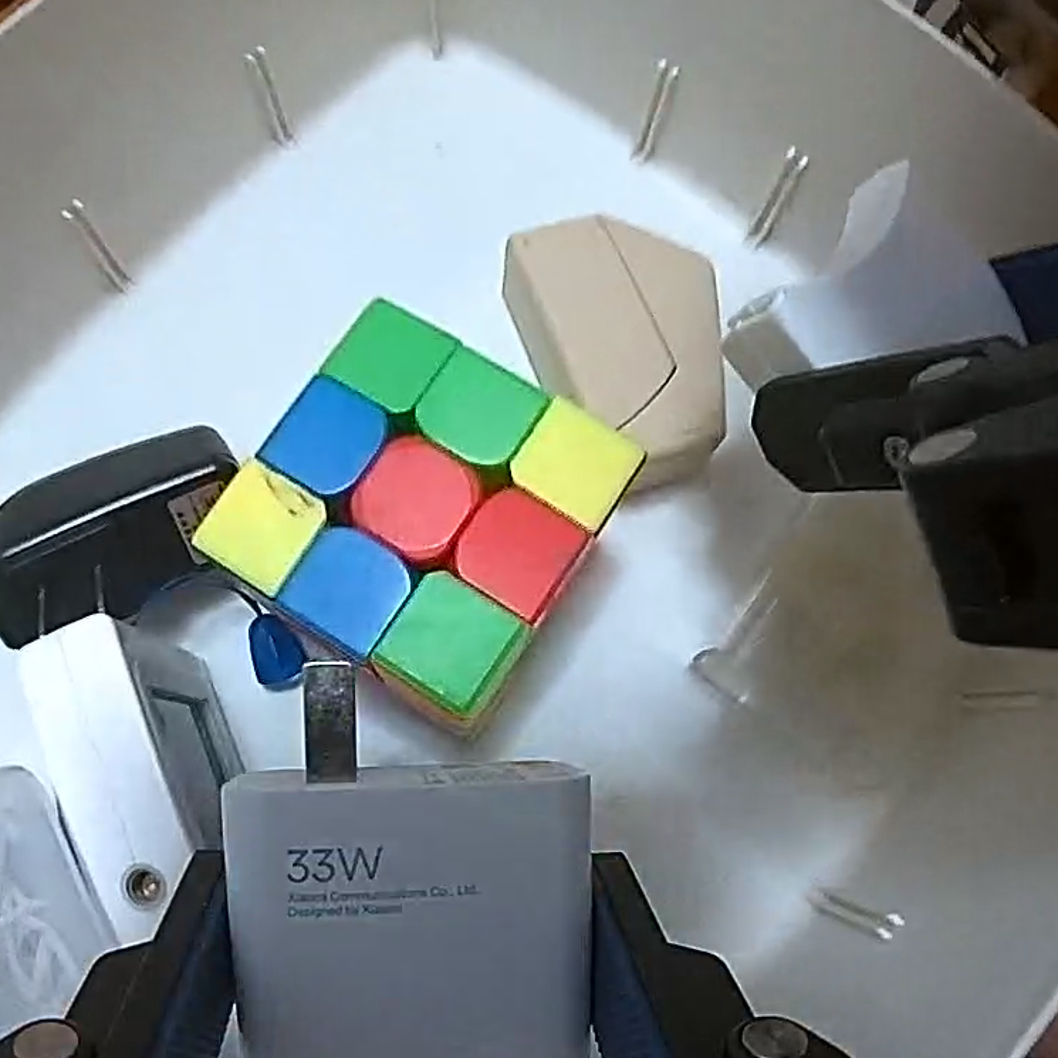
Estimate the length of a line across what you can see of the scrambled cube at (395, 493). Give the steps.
Actual size ≈ 5.3 cm
Endpoints: (279, 422), (559, 595)
Apparent size = √((559 - 279)² + (595 - 422)²) = 329 px
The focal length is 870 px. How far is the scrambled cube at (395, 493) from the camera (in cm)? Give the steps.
Distance = focal length × actual size / apparent size = 870 × 5.3 / 329 = 14.0 cm
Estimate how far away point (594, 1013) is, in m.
0.10
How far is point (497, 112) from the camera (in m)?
0.20
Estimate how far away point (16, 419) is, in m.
0.20
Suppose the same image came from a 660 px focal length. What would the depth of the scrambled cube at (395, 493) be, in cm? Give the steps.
Distance = focal length × actual size / apparent size = 660 × 5.3 / 329 = 10.6 cm
